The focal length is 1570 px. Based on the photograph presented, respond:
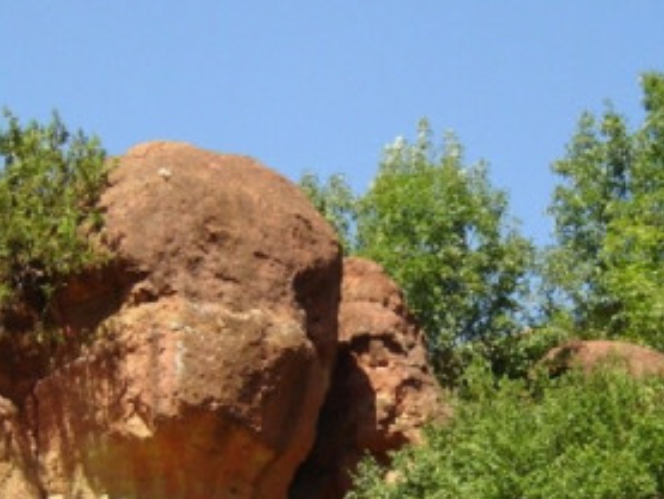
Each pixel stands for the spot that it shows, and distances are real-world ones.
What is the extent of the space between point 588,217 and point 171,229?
62.4 ft

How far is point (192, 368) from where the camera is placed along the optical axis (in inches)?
731

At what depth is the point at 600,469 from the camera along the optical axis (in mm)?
17755

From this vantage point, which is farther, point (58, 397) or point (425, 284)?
point (425, 284)

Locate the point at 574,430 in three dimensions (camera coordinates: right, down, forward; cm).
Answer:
(291, 218, 1874)

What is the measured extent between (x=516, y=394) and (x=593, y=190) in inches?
691

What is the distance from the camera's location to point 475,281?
30006 millimetres

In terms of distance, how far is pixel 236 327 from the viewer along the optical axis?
19.0 metres

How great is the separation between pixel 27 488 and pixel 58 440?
69 centimetres

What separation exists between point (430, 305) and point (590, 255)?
24.7 ft

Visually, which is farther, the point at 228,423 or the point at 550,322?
the point at 550,322

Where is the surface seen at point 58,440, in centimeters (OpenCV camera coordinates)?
(-335, 234, 1932)

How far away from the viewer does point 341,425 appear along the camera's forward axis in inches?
861

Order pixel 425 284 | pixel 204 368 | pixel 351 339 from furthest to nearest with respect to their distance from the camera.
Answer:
pixel 425 284 > pixel 351 339 > pixel 204 368

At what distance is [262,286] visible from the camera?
19.7 m

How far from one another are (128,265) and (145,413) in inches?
77.8

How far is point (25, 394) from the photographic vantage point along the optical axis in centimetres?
1978

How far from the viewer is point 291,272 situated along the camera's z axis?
66.0 feet

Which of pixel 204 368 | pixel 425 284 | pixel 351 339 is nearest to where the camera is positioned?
pixel 204 368

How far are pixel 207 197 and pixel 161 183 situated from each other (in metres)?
0.61

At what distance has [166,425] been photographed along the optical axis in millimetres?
18549

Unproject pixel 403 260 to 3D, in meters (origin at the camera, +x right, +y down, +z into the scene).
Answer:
(1.38, 0.21, 30.01)
